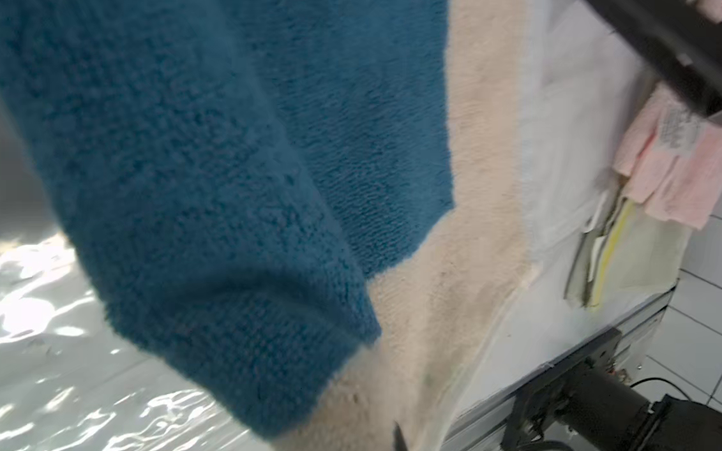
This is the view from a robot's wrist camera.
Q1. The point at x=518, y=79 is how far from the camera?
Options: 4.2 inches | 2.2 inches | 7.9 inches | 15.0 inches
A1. 7.9 inches

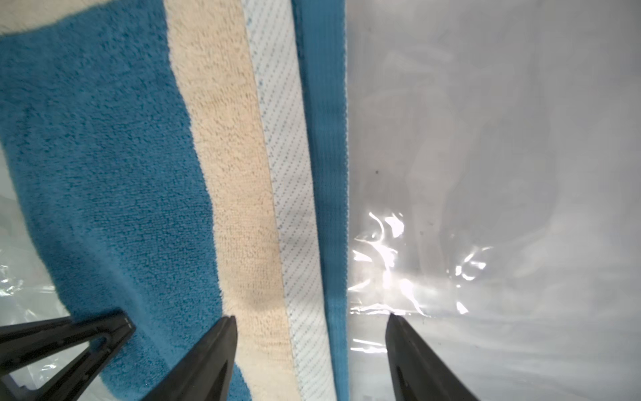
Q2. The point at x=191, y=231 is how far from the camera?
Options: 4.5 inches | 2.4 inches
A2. 4.5 inches

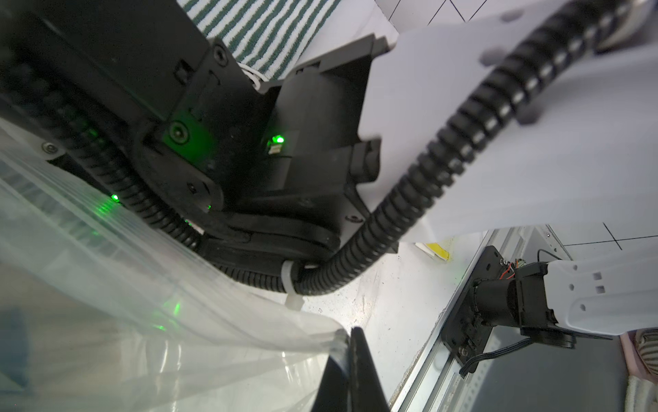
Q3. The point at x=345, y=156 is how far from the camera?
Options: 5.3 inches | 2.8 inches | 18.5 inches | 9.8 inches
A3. 2.8 inches

